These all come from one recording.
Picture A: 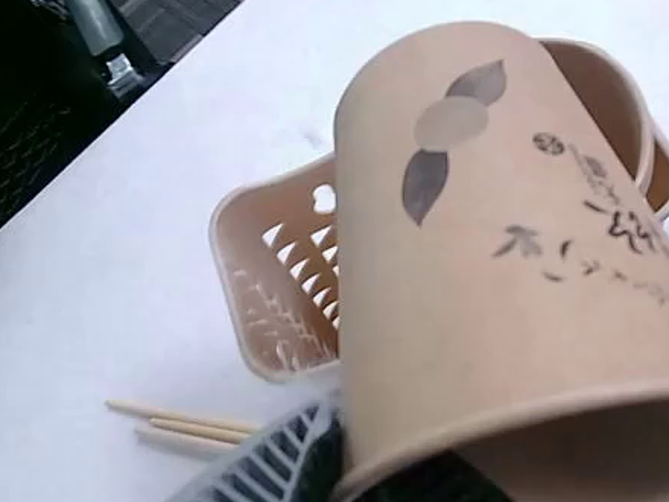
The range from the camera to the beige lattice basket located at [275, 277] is 25 centimeters.
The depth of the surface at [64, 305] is 40 centimeters.
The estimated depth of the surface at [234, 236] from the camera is 24 centimeters.
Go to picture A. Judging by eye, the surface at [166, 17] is 138 centimeters from the camera.
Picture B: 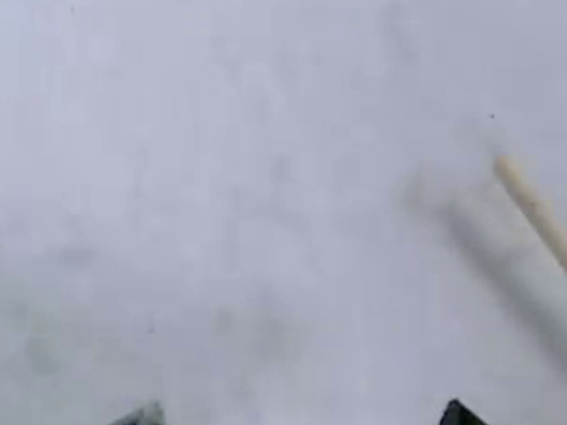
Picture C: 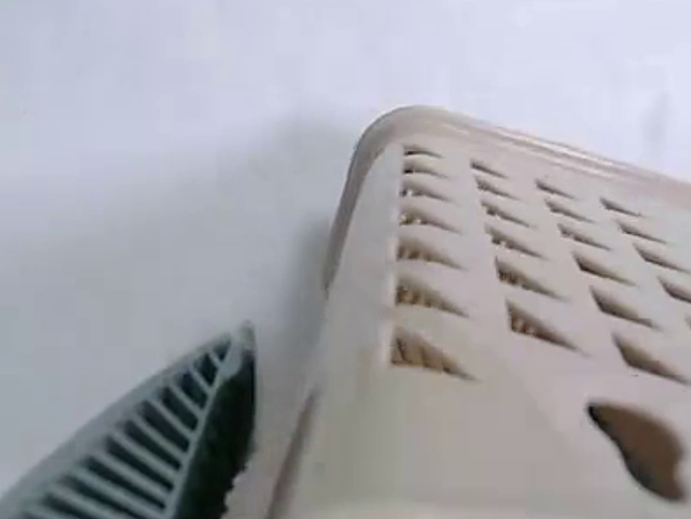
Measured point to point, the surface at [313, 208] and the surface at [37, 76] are 9 centimeters apart.
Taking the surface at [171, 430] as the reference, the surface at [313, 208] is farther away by 12 centimeters.
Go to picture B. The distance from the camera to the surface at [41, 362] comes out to 16 centimeters.
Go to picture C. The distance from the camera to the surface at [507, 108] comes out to 24 centimeters.
